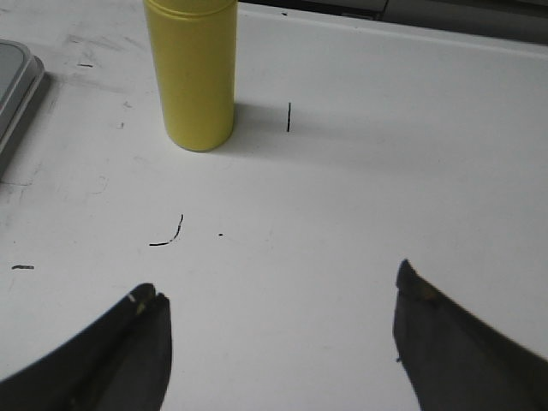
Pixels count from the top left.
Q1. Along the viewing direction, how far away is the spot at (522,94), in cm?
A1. The depth is 48.3 centimetres.

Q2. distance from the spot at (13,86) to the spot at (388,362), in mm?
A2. Roughly 376 millimetres in a straight line.

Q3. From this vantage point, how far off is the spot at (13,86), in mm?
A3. The camera is 358 millimetres from the spot at (13,86).

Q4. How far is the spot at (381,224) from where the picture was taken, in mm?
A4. The spot at (381,224) sits about 377 millimetres away.

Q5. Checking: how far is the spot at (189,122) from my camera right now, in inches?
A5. 13.8 inches from the camera.

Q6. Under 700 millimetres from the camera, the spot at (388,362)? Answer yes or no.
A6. yes

